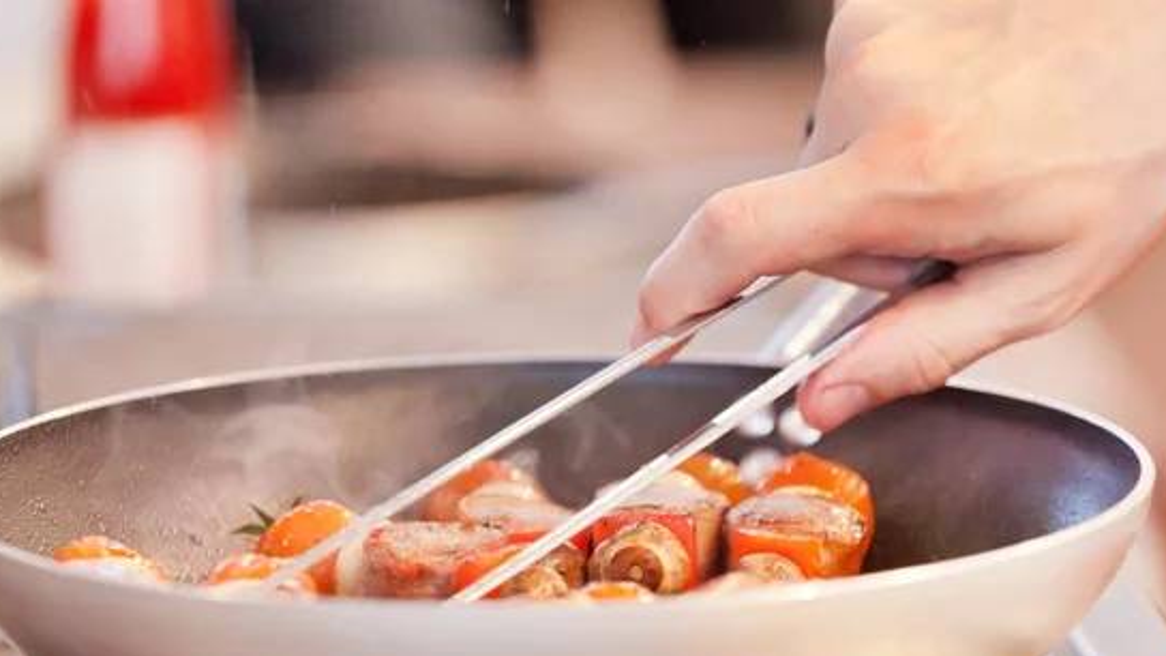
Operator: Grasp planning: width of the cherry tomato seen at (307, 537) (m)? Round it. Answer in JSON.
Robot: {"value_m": 0.02}
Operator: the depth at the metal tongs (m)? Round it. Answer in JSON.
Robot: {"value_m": 0.72}
